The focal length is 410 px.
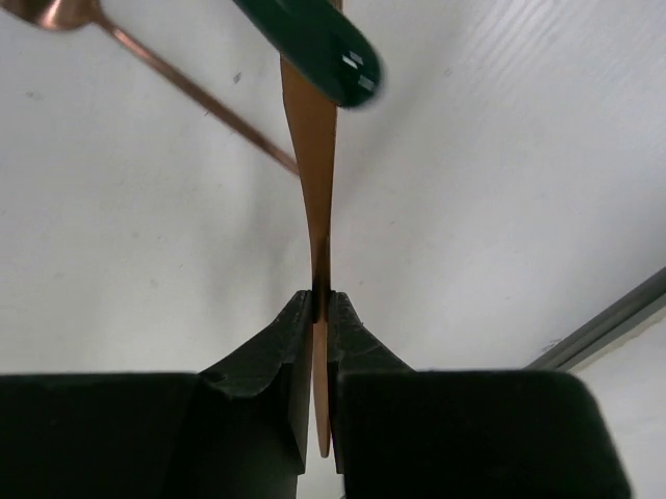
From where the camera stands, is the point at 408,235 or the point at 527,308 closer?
the point at 408,235

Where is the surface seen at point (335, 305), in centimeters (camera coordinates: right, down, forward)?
(0.0, 1.5, 12.3)

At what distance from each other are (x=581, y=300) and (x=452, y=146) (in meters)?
0.121

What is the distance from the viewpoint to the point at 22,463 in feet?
0.097

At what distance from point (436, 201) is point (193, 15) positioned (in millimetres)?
113

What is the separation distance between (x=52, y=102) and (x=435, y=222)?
0.156 m

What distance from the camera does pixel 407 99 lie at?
0.147 metres

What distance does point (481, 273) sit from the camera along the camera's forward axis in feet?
0.658

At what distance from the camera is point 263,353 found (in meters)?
0.087

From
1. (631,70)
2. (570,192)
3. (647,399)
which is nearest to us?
(631,70)

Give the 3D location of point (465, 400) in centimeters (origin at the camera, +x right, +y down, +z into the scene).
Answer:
(1.0, 1.1, 3.2)

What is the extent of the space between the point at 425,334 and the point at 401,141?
11.6cm

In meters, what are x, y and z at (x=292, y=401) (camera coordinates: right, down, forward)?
(-0.009, 0.030, 0.082)

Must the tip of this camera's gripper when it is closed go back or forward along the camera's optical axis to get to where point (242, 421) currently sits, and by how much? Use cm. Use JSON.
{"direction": "back", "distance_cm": 10.3}

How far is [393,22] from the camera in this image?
0.132 metres

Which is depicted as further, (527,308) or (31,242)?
(527,308)

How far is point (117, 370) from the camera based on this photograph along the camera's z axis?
9.60 inches

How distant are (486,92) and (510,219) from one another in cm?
6.0

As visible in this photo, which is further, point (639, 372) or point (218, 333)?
point (639, 372)

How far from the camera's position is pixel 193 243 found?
0.186 m

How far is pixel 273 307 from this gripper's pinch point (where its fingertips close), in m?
0.069

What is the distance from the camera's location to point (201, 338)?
22.6cm

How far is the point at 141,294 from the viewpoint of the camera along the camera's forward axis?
0.205 meters

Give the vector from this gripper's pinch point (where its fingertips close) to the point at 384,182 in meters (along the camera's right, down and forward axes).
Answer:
(0.026, -0.046, 0.019)

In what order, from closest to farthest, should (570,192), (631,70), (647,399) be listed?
1. (631,70)
2. (570,192)
3. (647,399)

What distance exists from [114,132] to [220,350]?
13.1 centimetres

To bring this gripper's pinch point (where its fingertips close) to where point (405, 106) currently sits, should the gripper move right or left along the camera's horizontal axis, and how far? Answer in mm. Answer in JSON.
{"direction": "right", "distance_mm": 31}
